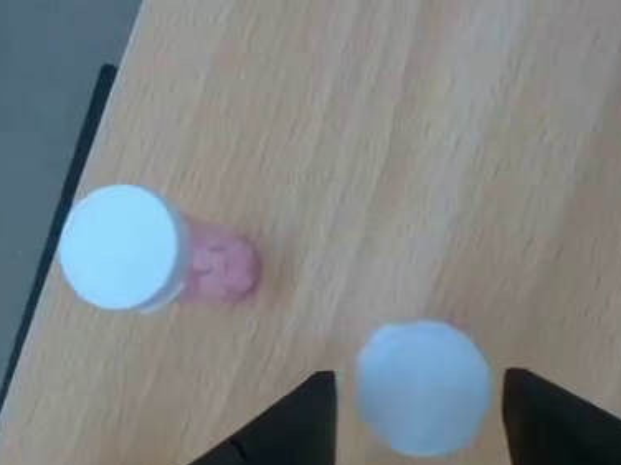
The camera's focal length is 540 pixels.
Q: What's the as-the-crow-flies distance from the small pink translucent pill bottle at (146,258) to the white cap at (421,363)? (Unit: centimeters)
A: 6.0 centimeters
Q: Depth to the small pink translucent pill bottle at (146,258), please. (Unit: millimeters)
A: 109 millimeters
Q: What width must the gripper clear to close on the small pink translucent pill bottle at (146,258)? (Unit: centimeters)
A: 2.2 centimeters
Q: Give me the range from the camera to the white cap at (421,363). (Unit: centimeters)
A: 10.3 centimeters
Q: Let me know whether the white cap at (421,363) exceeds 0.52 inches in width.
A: yes
